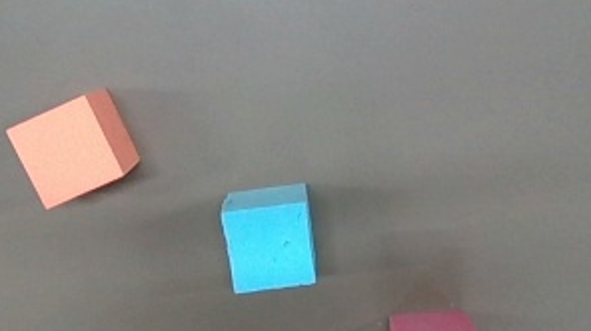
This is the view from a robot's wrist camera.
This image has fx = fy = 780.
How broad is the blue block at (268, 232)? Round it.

6 centimetres.

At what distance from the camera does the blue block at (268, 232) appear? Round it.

52 centimetres.

